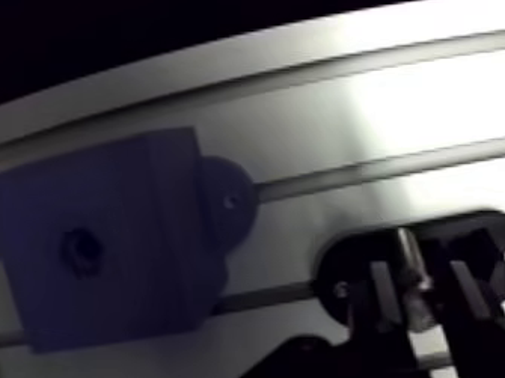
Operator: the blue block near [140, 192] broader than 3.1 cm
Robot: Yes
Operator: The shiny bolt near [409, 262] is how far from the camera in cm? Round it.
Robot: 19 cm
Operator: depth of the blue block near [140, 192]
I need it in cm. Round it.
Robot: 20 cm
